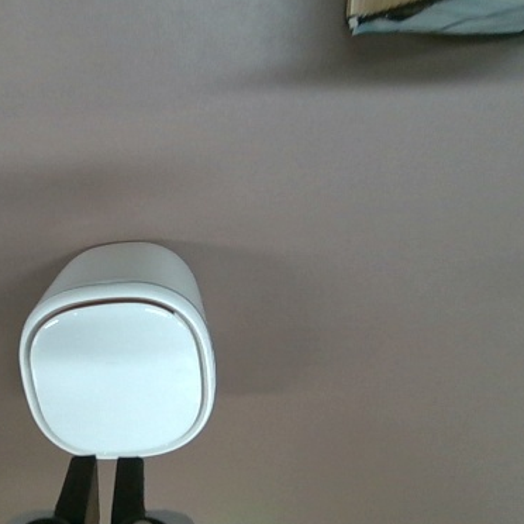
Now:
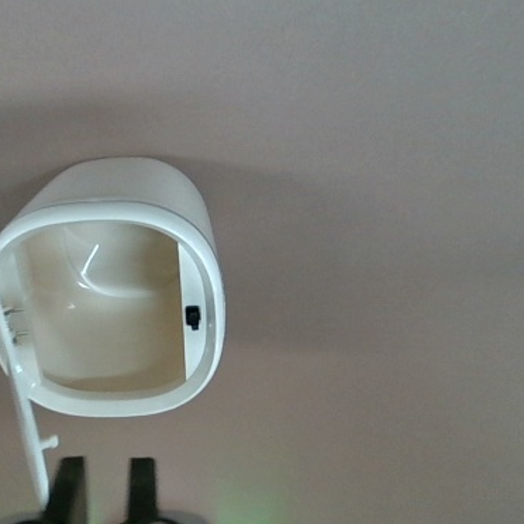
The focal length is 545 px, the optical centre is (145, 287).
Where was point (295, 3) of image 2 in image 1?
[260, 121]
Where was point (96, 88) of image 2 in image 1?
[103, 188]
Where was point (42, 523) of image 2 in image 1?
on the gripper
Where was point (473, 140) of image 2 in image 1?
[412, 221]
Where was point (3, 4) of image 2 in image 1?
[28, 126]
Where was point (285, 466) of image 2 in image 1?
[277, 510]
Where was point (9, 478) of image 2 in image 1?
out of view
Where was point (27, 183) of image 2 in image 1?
[46, 265]
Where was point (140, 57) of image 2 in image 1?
[138, 163]
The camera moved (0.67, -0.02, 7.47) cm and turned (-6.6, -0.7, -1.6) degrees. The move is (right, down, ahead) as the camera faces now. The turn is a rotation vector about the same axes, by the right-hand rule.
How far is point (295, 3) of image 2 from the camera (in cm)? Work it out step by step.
In image 1: (260, 121)
Lens distortion: small
Corrected for the turn = (260, 121) rotated by (6.6, 0.7, 1.6) degrees = (278, 53)
Parallax in y = 53 - 3 = 50 px
Pixels from centre = 53 - 287 = -234 px
Depth = (focal length · move down - pixels from centre · move ahead) / parallax = (545 · (-0.02) - (-234) · 7.47) / 50 = (-10.9 - (-1747.98)) / 50 = 1737.08 / 50 = 34.7 cm
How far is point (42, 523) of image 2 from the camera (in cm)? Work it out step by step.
In image 1: it moves with the camera, so can't triangulate
Estimated depth ≈ 11.4 cm
